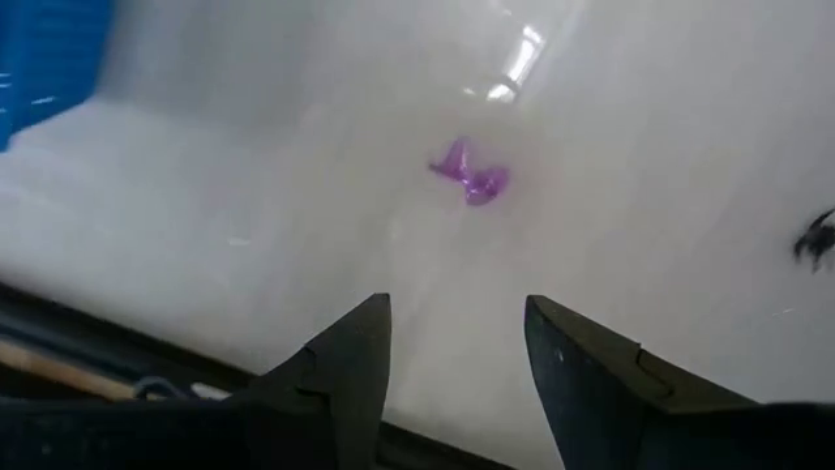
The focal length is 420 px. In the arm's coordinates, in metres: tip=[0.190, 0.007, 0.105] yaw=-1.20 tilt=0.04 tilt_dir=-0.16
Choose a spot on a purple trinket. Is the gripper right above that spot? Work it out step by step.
Purple trinket: pixel (470, 172)
Spot straight below the gripper: (437, 209)
Offset right in the image ≈ 0.017 m
Offset up in the image ≈ 0.018 m
Image right, in the arm's axes = (cos(yaw), sin(yaw)) = (cos(-1.20), sin(-1.20)) = (0.362, -0.932)
Image up, in the arm's axes = (-sin(yaw), cos(yaw)) = (0.932, 0.362)
Move = offset right × image right + offset up × image up = 0.017 × (0.362, -0.932) + 0.018 × (0.932, 0.362) = (0.023, -0.009) m
Goal = tip + move = (0.190, 0.007) + (0.023, -0.009) = (0.213, -0.002) m
Length of the move = √(0.023² + (-0.009)²) = 0.025 m
Lined up (within 0.02 m)? 0.025 ≥ 0.02, so no
